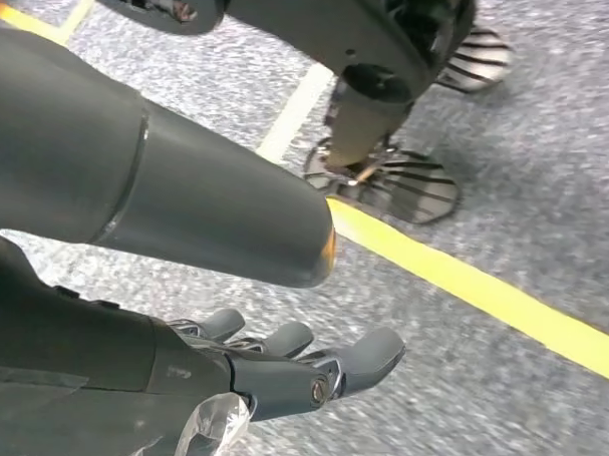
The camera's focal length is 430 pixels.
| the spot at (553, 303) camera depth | 0.240 metres. |
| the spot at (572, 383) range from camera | 0.228 metres. |
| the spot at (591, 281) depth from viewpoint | 0.237 metres. |
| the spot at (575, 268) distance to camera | 0.241 metres. |
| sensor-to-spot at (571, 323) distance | 0.235 metres. |
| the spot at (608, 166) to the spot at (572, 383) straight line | 0.121 metres. |
